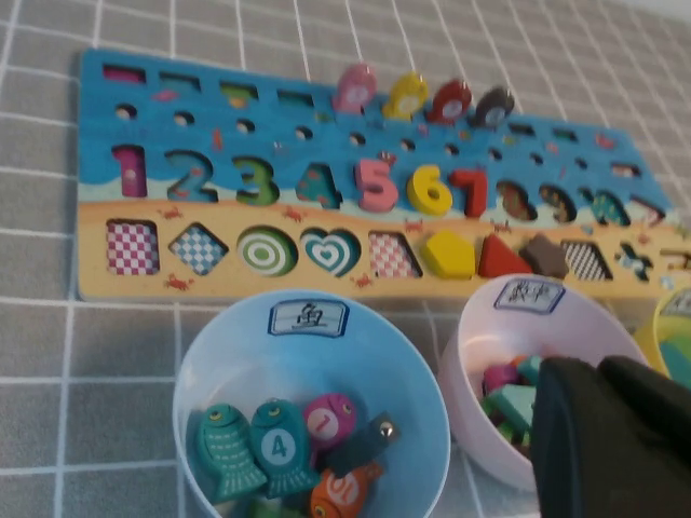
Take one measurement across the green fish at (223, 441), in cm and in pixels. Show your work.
True size ≈ 4.0 cm
Endpoints: (212, 405), (241, 494)
Size in the image = √((241 − 212)² + (494 − 405)²) = 94 px
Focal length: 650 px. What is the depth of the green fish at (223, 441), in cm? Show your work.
Distance = focal length × true size / size in the image = 650 × 4.0 / 94 = 27.7 cm
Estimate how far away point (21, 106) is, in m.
0.368
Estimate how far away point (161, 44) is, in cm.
44.1
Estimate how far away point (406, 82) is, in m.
0.456
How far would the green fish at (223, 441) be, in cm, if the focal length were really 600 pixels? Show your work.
Distance = focal length × true size / size in the image = 600 × 4.0 / 94 = 25.5 cm
